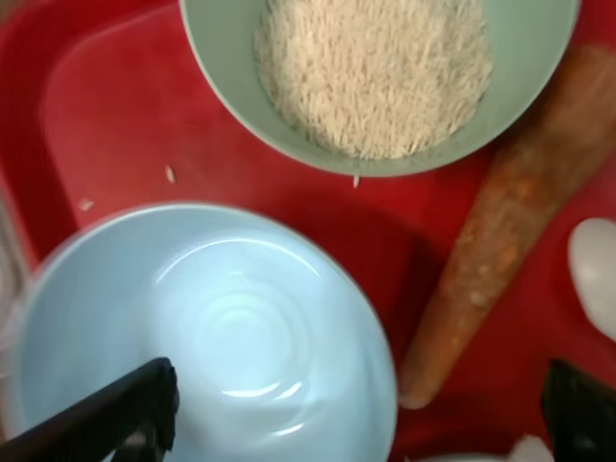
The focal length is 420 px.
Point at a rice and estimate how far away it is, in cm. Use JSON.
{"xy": [375, 64], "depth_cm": 15.2}
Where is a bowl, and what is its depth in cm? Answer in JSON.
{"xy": [191, 284], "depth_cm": 16.3}
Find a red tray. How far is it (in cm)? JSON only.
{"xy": [100, 111], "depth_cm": 17.2}
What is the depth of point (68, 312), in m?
0.141
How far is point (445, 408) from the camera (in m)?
0.175
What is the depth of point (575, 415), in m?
0.081
